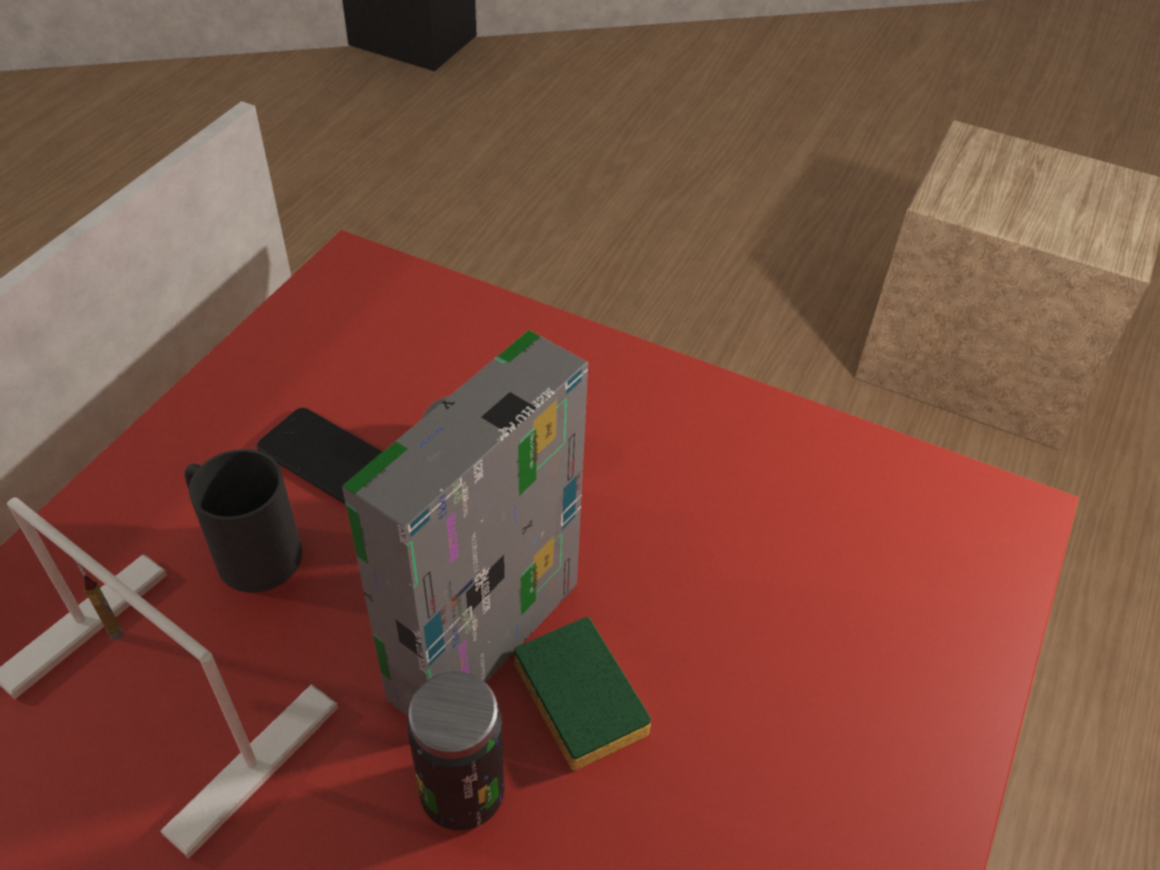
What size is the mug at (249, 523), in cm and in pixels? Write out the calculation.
True size ≈ 13.1 cm
Endpoints: (224, 453), (272, 587)
Size in pixels = √((272 − 224)² + (587 − 453)²) = 142 px
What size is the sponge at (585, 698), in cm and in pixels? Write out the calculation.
True size ≈ 11.6 cm
Endpoints: (550, 632), (614, 750)
Size in pixels = √((614 − 550)² + (750 − 632)²) = 134 px
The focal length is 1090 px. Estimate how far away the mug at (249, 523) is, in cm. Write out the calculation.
Depth = focal length × true size ÷ size in pixels = 1090 × 13.1 ÷ 142 = 100.6 cm
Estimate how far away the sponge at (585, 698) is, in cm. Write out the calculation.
Depth = focal length × true size ÷ size in pixels = 1090 × 11.6 ÷ 134 = 94.4 cm
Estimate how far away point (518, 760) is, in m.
0.902
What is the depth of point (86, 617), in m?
0.966
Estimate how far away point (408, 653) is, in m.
0.831
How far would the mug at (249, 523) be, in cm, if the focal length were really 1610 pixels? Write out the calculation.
Depth = focal length × true size ÷ size in pixels = 1610 × 13.1 ÷ 142 = 148.5 cm
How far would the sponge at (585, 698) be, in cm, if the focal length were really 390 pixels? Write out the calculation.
Depth = focal length × true size ÷ size in pixels = 390 × 11.6 ÷ 134 = 33.8 cm
